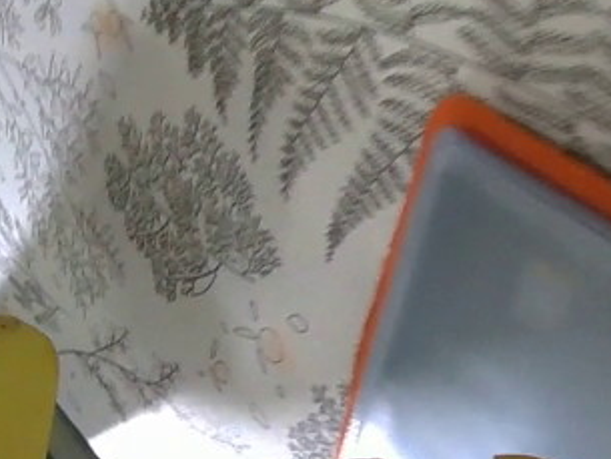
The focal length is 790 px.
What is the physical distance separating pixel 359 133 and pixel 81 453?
201mm

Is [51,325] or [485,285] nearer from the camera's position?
[485,285]

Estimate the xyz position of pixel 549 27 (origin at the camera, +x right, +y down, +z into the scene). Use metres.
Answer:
(0.039, -0.032, 0.120)

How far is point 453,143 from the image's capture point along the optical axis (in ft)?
0.43

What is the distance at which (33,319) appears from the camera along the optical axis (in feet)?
1.00

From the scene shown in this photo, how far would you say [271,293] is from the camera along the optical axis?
192mm

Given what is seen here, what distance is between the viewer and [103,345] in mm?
266

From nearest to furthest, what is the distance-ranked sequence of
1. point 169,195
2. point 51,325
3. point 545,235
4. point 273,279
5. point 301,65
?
point 545,235 < point 301,65 < point 273,279 < point 169,195 < point 51,325

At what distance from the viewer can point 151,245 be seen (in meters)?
0.23

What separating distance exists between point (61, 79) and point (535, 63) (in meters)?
0.17

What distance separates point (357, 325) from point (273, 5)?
71 mm

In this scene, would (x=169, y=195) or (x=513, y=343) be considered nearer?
(x=513, y=343)

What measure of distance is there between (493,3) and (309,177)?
6.1 cm

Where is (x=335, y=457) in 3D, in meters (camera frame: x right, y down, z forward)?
(0.007, 0.053, 0.186)

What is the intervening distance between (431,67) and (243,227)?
7.2cm

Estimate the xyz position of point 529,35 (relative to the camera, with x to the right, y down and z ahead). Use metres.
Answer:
(0.036, -0.032, 0.123)

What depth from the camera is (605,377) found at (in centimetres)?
11.2

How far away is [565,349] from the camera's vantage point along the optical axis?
11.7 cm

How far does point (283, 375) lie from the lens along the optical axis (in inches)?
7.70

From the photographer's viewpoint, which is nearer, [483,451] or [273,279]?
[483,451]

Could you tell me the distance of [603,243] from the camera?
0.11 m

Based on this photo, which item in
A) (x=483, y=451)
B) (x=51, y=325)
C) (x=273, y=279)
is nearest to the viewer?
(x=483, y=451)
